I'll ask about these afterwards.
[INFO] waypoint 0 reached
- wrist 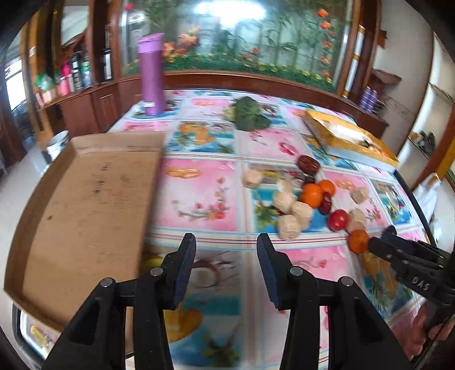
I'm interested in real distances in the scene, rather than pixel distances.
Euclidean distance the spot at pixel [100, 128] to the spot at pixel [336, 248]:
63.5in.
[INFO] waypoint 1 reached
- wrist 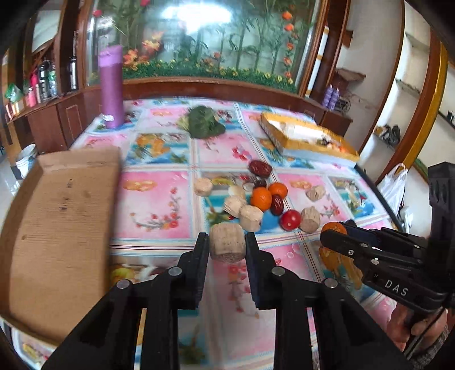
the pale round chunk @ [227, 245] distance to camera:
4.1in.
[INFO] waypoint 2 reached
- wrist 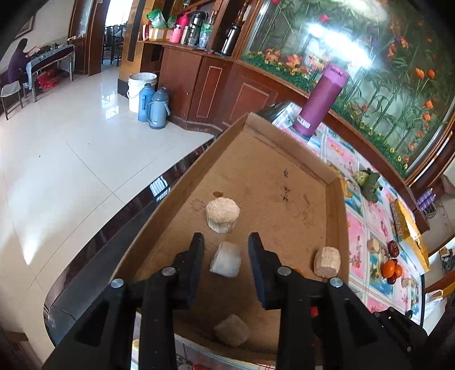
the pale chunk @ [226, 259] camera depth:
5.0in.
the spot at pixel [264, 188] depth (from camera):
8.9in.
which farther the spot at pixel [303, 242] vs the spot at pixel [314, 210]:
The spot at pixel [314, 210].
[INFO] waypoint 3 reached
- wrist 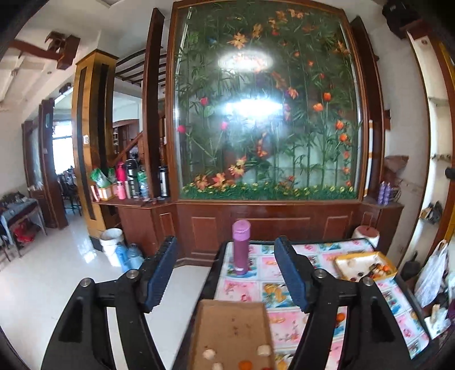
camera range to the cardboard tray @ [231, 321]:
16.9in.
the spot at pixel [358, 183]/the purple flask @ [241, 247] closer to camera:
The purple flask @ [241, 247].
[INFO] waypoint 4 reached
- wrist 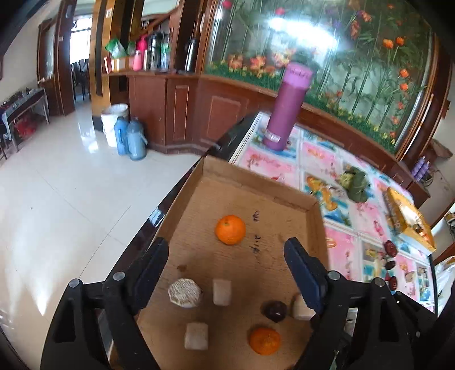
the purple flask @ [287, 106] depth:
13.4in.
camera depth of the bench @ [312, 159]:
17.1in.
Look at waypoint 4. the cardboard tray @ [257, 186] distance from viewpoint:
11.0in.
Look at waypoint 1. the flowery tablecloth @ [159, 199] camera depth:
9.4in.
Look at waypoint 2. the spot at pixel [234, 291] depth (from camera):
5.4in.
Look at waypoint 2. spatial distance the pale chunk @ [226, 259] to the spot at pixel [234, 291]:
1.5in.
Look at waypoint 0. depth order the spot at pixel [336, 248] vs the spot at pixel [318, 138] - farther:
The spot at pixel [318, 138].
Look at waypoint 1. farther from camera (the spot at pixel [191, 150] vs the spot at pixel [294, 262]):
The spot at pixel [191, 150].
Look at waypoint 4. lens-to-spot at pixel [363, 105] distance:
35.9in.
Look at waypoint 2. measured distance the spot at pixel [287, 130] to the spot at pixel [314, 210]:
9.4in.
